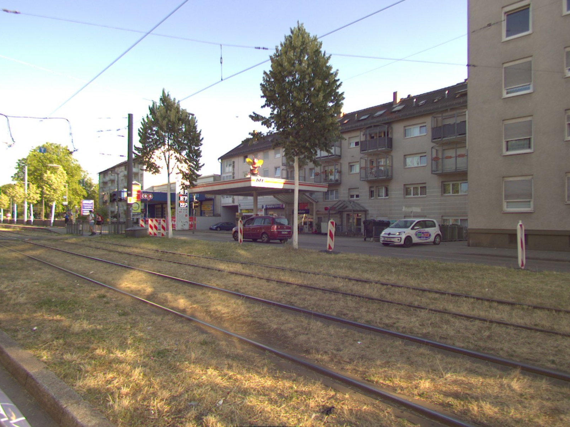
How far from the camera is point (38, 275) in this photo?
27.1ft

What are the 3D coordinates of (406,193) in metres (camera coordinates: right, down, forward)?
(12.75, -2.02, 37.85)

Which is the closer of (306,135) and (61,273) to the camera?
(61,273)

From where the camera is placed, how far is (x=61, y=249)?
15.6 m

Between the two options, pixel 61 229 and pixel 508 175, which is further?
pixel 61 229

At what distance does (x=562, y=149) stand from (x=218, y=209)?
165ft

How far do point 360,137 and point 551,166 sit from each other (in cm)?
2503

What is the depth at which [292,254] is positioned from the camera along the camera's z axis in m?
12.4

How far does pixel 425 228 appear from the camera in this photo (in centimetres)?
1942

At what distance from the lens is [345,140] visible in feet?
45.8

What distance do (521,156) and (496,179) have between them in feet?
4.68

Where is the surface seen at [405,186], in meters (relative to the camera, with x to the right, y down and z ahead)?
(12.32, -2.67, 36.77)

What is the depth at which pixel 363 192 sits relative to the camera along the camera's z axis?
40.2 metres

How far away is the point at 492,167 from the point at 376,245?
6.80m

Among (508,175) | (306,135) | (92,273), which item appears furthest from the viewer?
(508,175)

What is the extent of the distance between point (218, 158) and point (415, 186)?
116 ft

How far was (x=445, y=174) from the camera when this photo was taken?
3379 cm

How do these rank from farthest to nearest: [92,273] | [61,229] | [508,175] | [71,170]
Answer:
[71,170] > [61,229] > [508,175] > [92,273]

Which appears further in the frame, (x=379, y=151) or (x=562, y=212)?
(x=379, y=151)

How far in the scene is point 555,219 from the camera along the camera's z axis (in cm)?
1621

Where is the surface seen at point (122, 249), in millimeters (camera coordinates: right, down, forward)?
(-7273, 1589, 15599)

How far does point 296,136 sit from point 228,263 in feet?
17.0

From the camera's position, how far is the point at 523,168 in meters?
17.0
